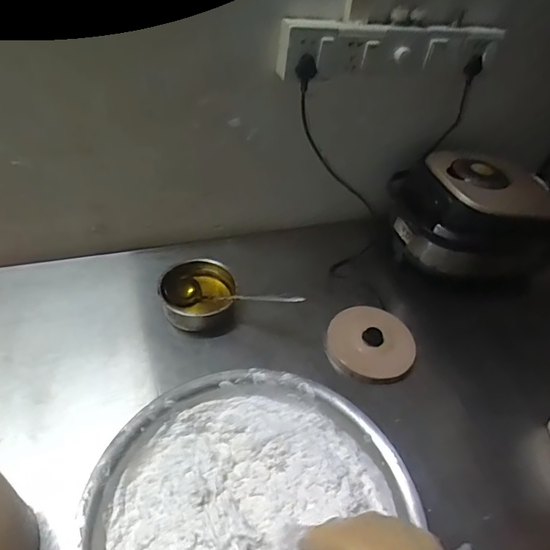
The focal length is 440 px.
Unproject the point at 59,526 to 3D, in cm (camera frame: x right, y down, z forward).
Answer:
(-26.2, 30.6, 53.3)

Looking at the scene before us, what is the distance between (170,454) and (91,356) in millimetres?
283

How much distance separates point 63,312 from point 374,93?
0.705m

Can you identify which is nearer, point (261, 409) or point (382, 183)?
point (261, 409)

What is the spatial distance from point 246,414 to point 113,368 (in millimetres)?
276

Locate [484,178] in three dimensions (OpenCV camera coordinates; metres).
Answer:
(0.382, -0.176, 0.798)

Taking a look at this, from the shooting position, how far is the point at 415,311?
940 mm

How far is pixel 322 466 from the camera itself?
0.562m

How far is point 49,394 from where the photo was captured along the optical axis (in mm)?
682

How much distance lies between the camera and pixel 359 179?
866 millimetres

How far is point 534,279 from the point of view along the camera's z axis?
3.130ft

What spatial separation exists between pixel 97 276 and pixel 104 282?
0.029 meters

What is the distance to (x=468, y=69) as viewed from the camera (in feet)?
2.664

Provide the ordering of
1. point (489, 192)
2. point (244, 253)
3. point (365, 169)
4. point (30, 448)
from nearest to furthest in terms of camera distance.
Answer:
point (30, 448), point (489, 192), point (365, 169), point (244, 253)

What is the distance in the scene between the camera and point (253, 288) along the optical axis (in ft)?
3.184

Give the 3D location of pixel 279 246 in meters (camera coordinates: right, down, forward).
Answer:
(0.009, -0.063, 0.966)

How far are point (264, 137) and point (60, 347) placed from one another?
1.705 feet

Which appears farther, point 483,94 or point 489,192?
point 483,94

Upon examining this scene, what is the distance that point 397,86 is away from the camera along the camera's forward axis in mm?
796

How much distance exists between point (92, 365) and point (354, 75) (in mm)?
678

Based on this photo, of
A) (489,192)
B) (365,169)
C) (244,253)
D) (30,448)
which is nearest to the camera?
(30,448)

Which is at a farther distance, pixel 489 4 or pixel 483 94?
pixel 483 94

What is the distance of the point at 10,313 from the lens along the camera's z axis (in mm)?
793
